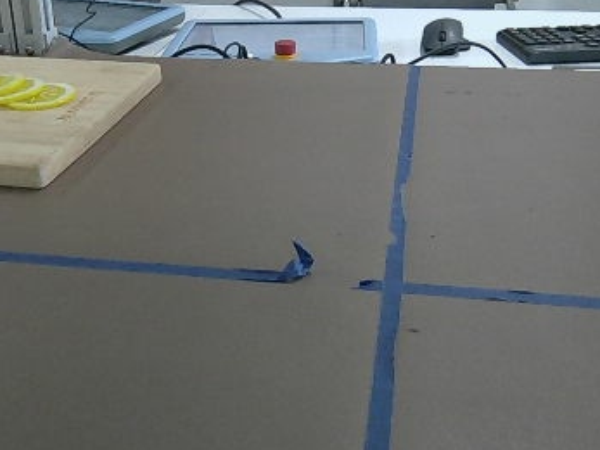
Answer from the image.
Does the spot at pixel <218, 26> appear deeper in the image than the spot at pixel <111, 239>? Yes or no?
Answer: Yes.
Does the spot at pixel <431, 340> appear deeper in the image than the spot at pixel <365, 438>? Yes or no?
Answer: Yes.
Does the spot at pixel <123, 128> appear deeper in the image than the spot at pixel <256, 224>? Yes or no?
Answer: Yes.
